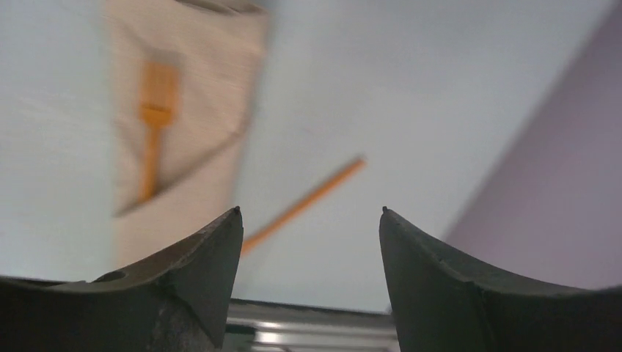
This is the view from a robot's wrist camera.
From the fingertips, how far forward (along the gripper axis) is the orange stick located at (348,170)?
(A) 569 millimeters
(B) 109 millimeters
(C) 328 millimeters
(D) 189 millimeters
B
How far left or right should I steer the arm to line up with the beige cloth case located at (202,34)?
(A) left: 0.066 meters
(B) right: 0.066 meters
A
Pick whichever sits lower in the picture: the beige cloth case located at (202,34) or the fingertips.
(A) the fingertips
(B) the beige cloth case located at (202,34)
A
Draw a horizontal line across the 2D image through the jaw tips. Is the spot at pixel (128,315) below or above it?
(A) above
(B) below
B
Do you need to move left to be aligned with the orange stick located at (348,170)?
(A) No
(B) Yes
A
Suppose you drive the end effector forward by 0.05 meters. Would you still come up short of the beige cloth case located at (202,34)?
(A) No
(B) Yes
B
